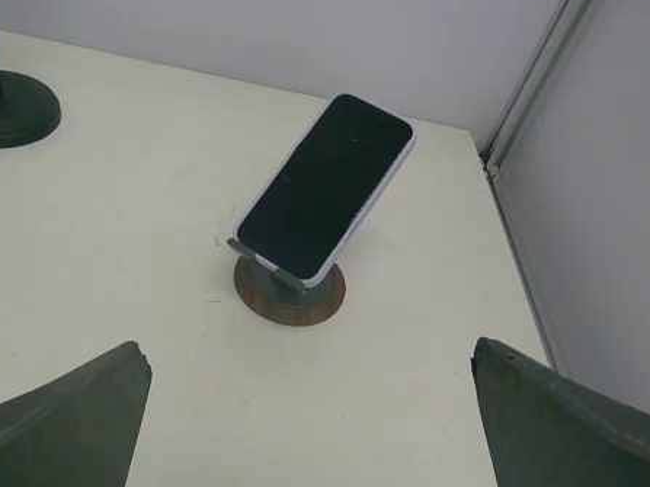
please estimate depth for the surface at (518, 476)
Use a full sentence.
From where the picture was taken, the surface at (518, 476) is about 4.5 in away.

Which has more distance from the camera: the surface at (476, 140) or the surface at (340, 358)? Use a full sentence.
Checking the surface at (340, 358) against the surface at (476, 140), the farther from the camera turns out to be the surface at (476, 140).

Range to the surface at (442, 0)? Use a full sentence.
Measured from the camera, the surface at (442, 0) is 25.2 in away.

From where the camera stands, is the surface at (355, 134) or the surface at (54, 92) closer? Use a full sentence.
Of the surface at (355, 134) and the surface at (54, 92), the lower depth value goes to the surface at (355, 134).

